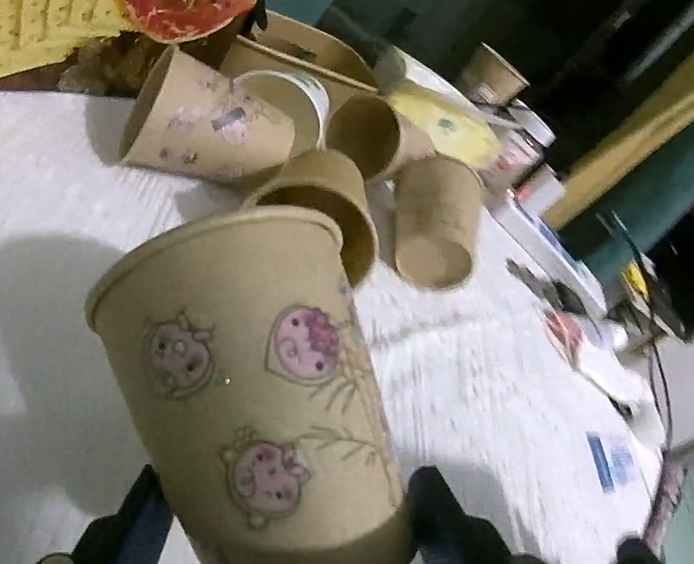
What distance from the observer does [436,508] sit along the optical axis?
0.091 m

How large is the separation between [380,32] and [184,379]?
4.311 ft

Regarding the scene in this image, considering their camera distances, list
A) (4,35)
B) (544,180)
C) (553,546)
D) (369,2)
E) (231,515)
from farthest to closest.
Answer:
(369,2)
(544,180)
(553,546)
(4,35)
(231,515)

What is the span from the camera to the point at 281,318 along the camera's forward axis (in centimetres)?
8.5

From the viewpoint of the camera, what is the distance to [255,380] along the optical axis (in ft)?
0.268

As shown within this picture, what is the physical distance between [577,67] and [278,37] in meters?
0.813

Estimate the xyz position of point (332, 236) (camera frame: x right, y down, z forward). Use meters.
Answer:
(-0.003, -0.010, 0.103)

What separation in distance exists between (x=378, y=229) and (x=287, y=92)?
12.5 centimetres

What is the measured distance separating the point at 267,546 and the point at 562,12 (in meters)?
1.188

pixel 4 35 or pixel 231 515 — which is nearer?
pixel 231 515

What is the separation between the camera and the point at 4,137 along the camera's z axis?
197 mm

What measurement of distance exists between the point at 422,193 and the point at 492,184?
28.2cm

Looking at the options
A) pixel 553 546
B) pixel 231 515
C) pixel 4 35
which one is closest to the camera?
pixel 231 515

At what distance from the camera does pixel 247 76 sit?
0.261 m

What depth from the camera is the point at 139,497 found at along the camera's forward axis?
0.086m

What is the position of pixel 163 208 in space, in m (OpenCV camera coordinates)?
(-0.097, -0.042, 0.235)

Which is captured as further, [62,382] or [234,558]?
[62,382]

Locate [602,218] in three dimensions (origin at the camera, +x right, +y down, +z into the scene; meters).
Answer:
(0.313, -0.087, 0.507)

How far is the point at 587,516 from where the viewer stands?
0.296m

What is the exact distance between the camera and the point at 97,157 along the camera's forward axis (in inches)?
9.02

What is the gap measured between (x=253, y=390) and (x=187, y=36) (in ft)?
0.896

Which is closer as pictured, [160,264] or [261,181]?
[160,264]

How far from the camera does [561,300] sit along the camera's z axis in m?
0.473
